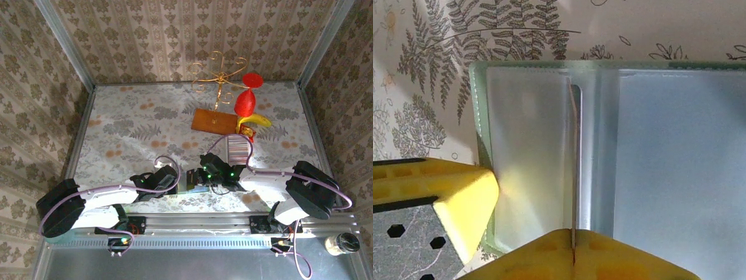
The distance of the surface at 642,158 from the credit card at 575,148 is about 3 cm.
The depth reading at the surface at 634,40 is 12 cm.
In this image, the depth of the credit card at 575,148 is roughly 13 cm.
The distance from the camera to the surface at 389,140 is 26 cm.
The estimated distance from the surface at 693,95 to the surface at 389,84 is 23 cm.
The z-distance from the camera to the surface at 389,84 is 25 cm.
